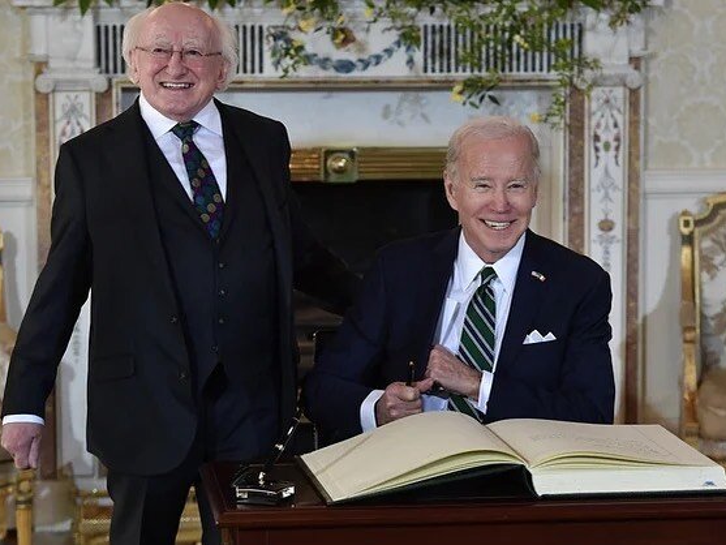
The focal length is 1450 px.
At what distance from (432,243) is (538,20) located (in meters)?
2.15

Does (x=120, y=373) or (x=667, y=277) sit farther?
(x=667, y=277)

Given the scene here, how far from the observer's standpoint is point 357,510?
6.25 feet

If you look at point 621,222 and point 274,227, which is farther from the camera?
point 621,222

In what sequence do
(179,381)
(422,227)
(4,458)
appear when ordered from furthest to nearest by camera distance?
(422,227)
(4,458)
(179,381)

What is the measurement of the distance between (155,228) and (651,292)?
273 centimetres

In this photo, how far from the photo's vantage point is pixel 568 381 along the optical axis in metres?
2.54

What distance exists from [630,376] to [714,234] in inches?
21.7

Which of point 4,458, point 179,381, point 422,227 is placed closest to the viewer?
point 179,381

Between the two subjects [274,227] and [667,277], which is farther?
[667,277]

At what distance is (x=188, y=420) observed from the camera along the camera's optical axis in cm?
252

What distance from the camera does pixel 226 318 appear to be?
2584mm

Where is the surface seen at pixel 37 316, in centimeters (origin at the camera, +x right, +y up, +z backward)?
(-58, -8, -258)

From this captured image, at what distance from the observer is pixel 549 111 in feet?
15.7

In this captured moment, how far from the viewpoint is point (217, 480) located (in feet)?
6.91

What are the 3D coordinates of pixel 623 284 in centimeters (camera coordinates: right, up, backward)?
(87, -4, -485)

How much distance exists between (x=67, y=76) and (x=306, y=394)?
2.32 m

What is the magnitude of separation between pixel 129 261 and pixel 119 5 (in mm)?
2284

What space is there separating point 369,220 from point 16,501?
5.09 ft

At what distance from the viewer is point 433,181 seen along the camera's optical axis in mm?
5050

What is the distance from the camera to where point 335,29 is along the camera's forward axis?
4676 millimetres

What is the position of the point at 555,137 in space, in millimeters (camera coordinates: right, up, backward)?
(650, 455, -4901)

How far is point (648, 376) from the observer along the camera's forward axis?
4.94 metres
